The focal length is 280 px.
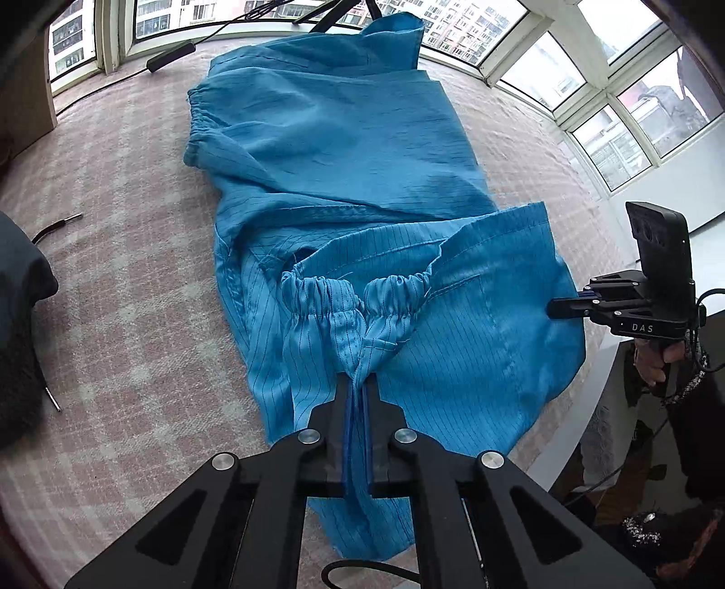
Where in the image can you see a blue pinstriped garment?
(345,150)

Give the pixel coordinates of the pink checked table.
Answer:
(113, 295)

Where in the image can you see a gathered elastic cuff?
[317,295]

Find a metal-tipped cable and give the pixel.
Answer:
(59, 224)

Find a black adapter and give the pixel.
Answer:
(170,55)

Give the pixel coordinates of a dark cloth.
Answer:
[23, 317]

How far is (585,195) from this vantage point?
0.551m

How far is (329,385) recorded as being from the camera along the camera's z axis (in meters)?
0.122
